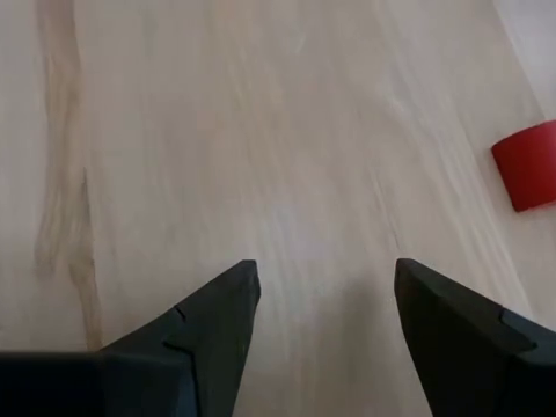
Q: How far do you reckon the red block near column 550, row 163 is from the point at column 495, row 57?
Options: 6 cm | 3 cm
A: 6 cm
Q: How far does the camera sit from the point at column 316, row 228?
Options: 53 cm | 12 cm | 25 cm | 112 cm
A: 12 cm
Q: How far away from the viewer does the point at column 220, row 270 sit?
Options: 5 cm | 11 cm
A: 11 cm
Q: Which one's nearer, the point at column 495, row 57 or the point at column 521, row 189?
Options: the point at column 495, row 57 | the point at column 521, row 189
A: the point at column 521, row 189
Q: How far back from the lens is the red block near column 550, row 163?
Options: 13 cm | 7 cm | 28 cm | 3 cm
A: 13 cm
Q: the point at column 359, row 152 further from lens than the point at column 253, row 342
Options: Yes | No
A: Yes
